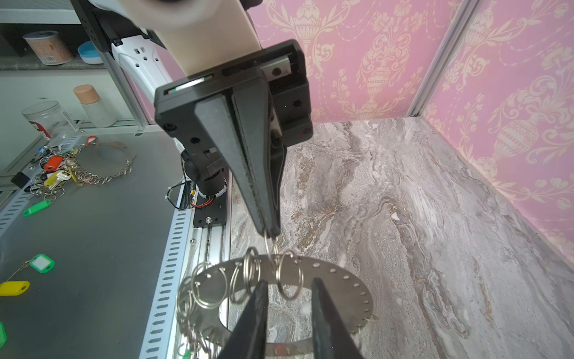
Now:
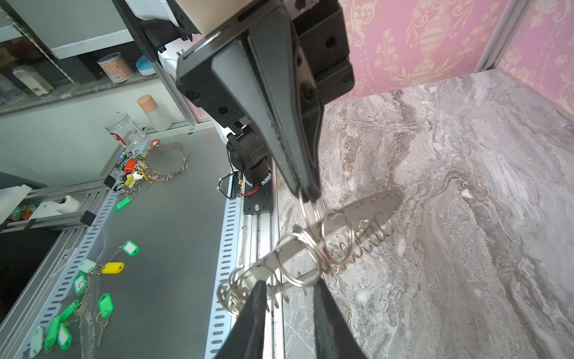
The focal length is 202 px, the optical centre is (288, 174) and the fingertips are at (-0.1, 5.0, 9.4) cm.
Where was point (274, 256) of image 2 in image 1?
[224, 274]
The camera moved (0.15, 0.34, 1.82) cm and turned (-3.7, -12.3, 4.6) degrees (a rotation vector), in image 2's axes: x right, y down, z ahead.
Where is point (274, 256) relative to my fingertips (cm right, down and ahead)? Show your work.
Match in image 1: (224, 274)
Lens distortion: small
With the camera's turn undone = (224, 274) rotated by (3.7, 12.3, -4.6) degrees = (277, 258)
Parallax in x = 277 − 274 = 3 px, too small to triangulate
Depth ≈ 9.8 cm
Right of the camera ≈ -0.7 cm
Down from the camera ≈ 3.7 cm
Offset = (right, down, depth) − fingertips = (-0.7, 3.7, 9.8) − (-0.1, 5.0, 9.4) = (-0.6, -1.3, 0.4) cm
Between the fingers? maybe
